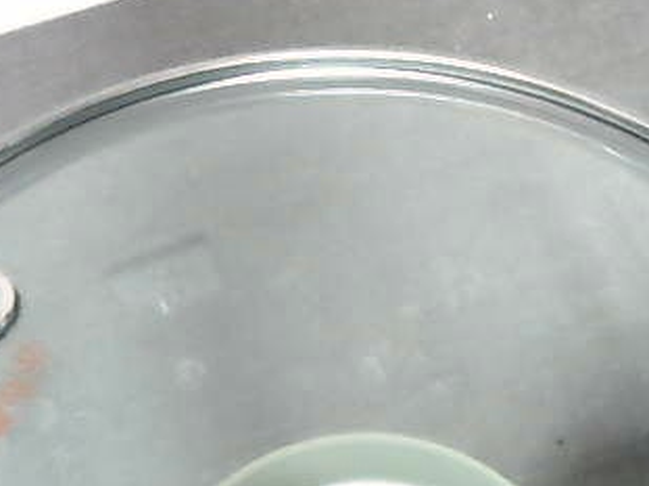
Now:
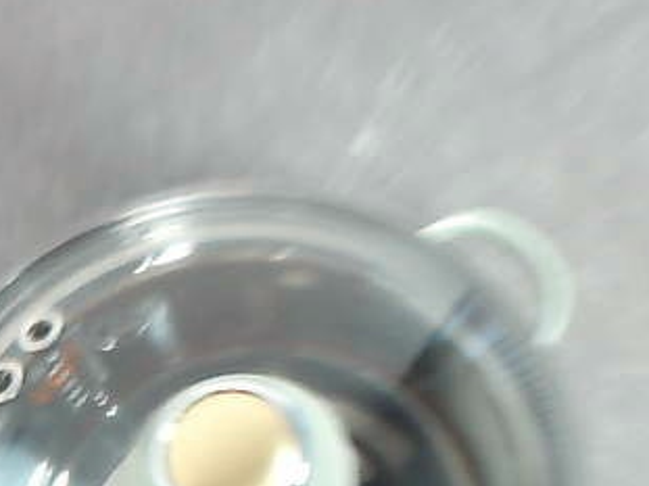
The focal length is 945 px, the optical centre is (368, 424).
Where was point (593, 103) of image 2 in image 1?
out of view
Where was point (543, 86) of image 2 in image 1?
out of view
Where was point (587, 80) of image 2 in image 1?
out of view
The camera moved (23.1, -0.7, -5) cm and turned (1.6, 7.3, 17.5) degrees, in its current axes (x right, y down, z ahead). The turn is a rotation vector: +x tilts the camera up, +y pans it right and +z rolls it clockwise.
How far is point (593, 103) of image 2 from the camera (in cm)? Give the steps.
Same point in image 1: out of view, so can't triangulate
Estimated depth ~ 54.9 cm
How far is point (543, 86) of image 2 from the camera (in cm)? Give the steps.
Same point in image 1: out of view, so can't triangulate
Estimated depth ~ 55.1 cm
